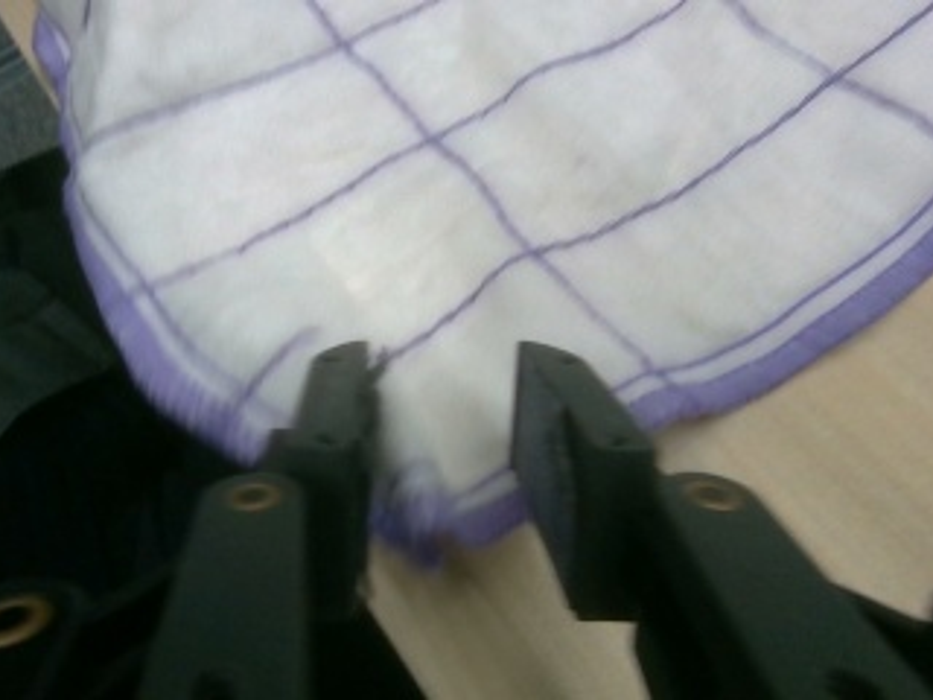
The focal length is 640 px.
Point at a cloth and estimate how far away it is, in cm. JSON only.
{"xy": [648, 182], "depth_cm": 15.0}
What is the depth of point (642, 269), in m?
0.14
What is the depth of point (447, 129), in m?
0.16
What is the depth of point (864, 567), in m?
0.11
